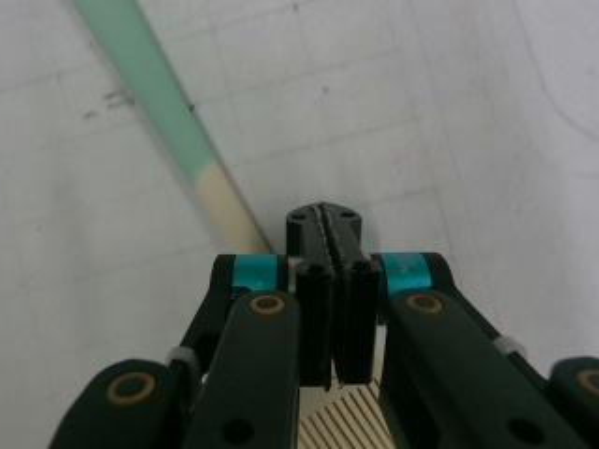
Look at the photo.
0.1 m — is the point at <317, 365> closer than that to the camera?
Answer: yes
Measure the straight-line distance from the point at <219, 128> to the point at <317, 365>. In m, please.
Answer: 0.070 m
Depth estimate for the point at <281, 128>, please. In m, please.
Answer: 0.112 m
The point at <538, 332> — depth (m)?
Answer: 0.111 m
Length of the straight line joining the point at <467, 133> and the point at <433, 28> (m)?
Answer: 0.030 m
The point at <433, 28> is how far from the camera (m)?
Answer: 0.111 m
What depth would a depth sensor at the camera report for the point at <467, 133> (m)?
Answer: 0.111 m
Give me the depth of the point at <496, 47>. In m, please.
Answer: 0.111 m
